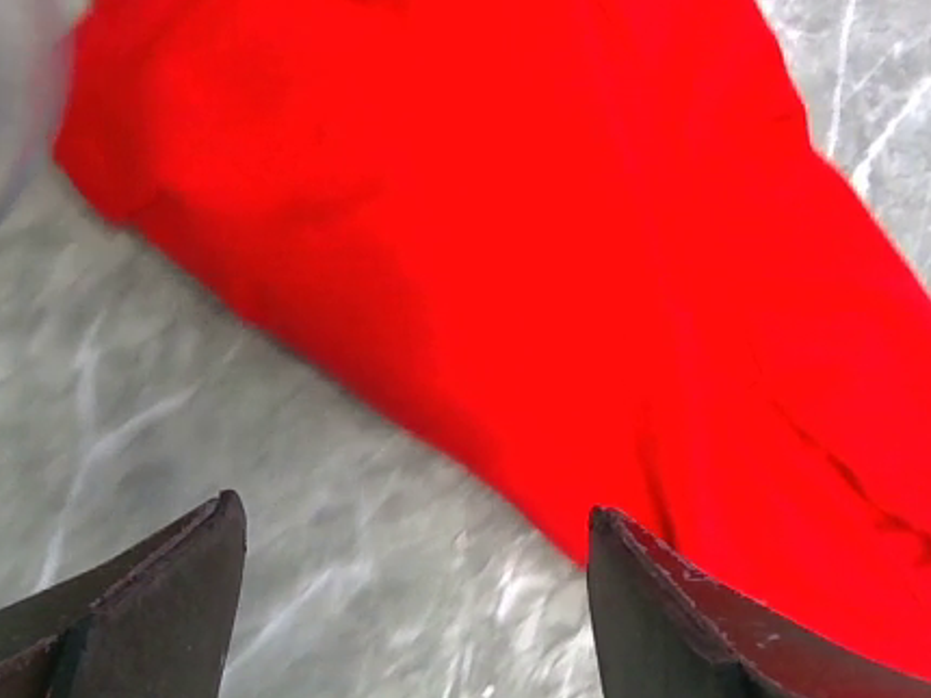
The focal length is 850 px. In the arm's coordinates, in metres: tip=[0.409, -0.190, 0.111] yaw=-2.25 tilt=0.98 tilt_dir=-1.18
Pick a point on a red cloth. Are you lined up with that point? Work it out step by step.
Red cloth: pixel (477, 144)
Going straight down, the gripper lands at: (218, 466)
Gap right in the image: about 0.077 m
Gap up in the image: about 0.094 m
Image right, in the arm's axes = (cos(yaw), sin(yaw)) = (cos(-2.25), sin(-2.25)) = (-0.628, -0.778)
Image up, in the arm's axes = (-sin(yaw), cos(yaw)) = (0.778, -0.628)
Move = gap right * image right + gap up * image up = 0.077 * (-0.628, -0.778) + 0.094 * (0.778, -0.628) = (0.025, -0.119) m
Goal = tip + move = (0.409, -0.190) + (0.025, -0.119) = (0.434, -0.309) m
Length of the move = sqrt(0.025^2 + (-0.119)^2) = 0.122 m
Lined up (within 0.02 m)? 0.122 >= 0.02, so no
